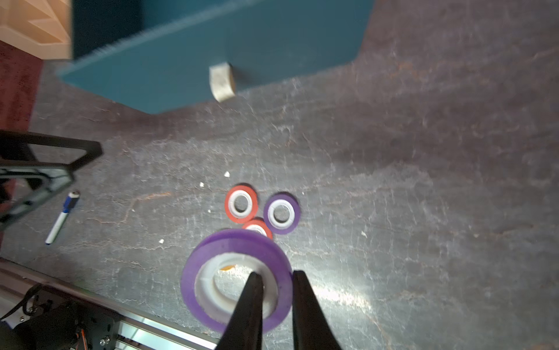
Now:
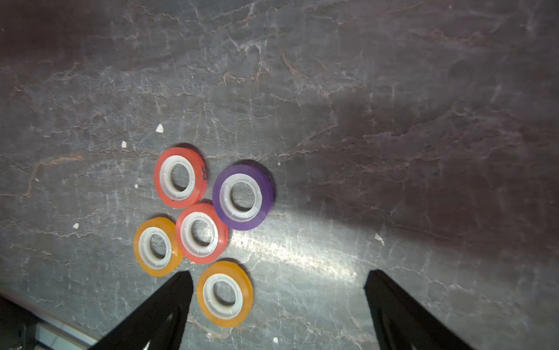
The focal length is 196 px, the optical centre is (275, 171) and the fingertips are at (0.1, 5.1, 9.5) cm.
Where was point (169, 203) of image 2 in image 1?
[234, 220]
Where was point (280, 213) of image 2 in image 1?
[305, 222]
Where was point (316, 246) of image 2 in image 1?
[327, 242]
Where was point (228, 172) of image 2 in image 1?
[272, 199]
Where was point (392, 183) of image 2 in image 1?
[367, 202]
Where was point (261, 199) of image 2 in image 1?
[294, 214]
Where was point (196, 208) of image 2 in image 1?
[252, 222]
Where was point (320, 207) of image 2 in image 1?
[329, 218]
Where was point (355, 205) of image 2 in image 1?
[348, 215]
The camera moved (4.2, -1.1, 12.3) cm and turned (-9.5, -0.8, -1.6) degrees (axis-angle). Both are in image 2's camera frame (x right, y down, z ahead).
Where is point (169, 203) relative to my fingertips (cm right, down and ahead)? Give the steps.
In image 1: (234, 220)
Lens distortion: small
With the camera's turn undone = (234, 220) rotated by (9.5, 0.8, 1.6) degrees = (237, 185)
Shift in x = 237 − 169 = 68 px
Pixels from centre = 237 − 275 = -38 px
Depth = (focal length × move right − pixels from centre × move ahead) / shift = (196 × 4.2 − (-38) × 12.3) / 68 = (823.2 − (-467.4)) / 68 = 1290.6 / 68 = 19.0 cm
Right of the camera ≈ -10.3 cm
Down from the camera ≈ 2.9 cm
Offset = (right, down, depth) − fingertips = (-10.3, 2.9, 19.0) − (0.1, 5.1, 9.5) = (-10.4, -2.2, 9.5) cm
Would closing now pinch that exact spot? no
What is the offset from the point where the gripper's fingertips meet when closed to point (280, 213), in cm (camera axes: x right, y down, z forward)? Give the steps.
In image 1: (305, 222)
Lens distortion: small
With the camera's turn undone = (305, 222) rotated by (9.5, 0.8, 1.6) degrees = (306, 189)
Shift in x = 306 − 280 = 26 px
Pixels from centre = 306 − 275 = 31 px
Depth = (focal length × move right − pixels from centre × move ahead) / shift = (196 × 4.2 − 31 × 12.3) / 26 = (823.2 − 381.3) / 26 = 441.9 / 26 = 17.0 cm
Right of the camera ≈ 0.4 cm
Down from the camera ≈ 3.4 cm
Offset = (right, down, depth) − fingertips = (0.4, 3.4, 17.0) − (0.1, 5.1, 9.5) = (0.3, -1.7, 7.5) cm
Would closing now pinch that exact spot? no
